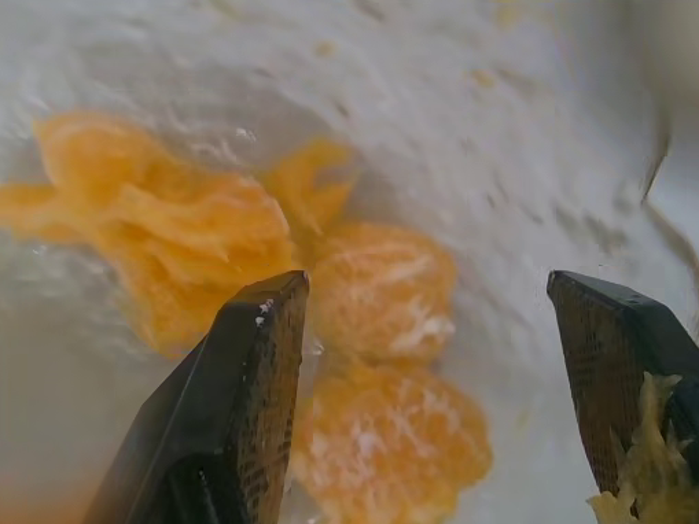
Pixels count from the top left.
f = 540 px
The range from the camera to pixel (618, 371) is 76 mm.
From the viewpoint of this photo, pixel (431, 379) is 126 mm away.
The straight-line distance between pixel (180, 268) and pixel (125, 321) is 23 mm.
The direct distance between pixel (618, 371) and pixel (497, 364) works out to 81 mm.
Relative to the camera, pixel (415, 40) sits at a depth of 142 mm.
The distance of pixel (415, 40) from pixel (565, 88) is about 45 mm.
